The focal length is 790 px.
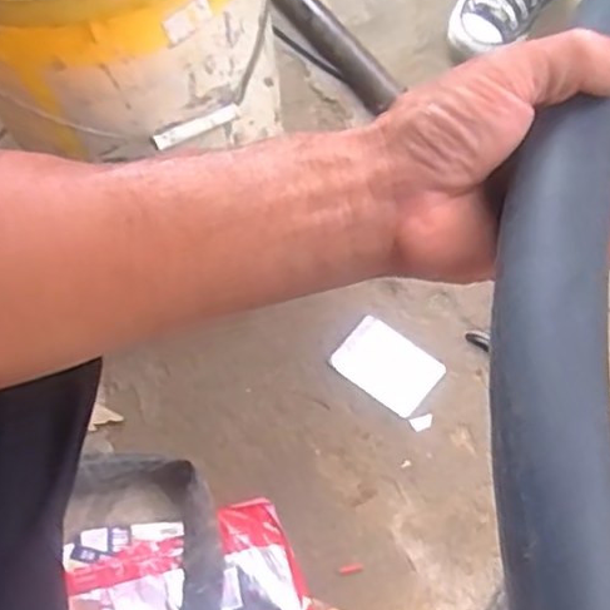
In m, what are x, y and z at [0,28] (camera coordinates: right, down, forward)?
(-0.215, -0.194, 0.643)

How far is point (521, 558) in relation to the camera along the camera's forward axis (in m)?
0.237

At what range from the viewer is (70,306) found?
328 millimetres

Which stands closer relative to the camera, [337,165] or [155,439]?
[337,165]

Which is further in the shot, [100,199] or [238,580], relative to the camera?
[238,580]

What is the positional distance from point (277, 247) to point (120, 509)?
20.27 inches

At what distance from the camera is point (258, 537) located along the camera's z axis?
0.731 meters

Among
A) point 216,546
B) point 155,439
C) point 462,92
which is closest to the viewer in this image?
point 462,92

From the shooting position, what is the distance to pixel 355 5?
1.121 meters

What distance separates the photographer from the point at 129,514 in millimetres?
766

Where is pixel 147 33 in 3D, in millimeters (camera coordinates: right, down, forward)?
(-116, -202, 663)

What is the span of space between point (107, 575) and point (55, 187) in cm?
48.9

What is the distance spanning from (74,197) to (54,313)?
1.79 inches

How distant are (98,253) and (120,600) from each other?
48.5cm

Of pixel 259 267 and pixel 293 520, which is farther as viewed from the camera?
pixel 293 520

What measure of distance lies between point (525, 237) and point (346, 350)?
0.552 m

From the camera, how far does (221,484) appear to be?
777mm

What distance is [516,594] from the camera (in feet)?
0.766

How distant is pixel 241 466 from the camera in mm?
789

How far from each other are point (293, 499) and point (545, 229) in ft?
1.731

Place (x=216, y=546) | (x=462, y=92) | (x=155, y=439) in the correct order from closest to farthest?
(x=462, y=92)
(x=216, y=546)
(x=155, y=439)

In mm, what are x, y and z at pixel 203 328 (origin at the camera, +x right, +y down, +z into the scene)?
(-106, 29, 880)

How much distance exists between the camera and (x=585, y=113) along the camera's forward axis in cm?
32.3
